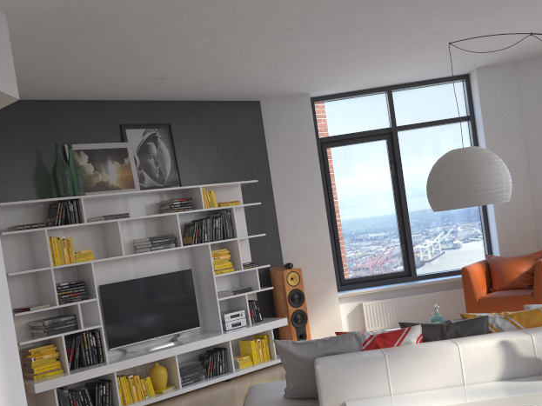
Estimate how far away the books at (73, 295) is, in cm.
707.9
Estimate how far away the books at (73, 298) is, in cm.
707.2
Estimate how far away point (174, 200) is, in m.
7.958
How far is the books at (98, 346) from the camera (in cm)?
721.7
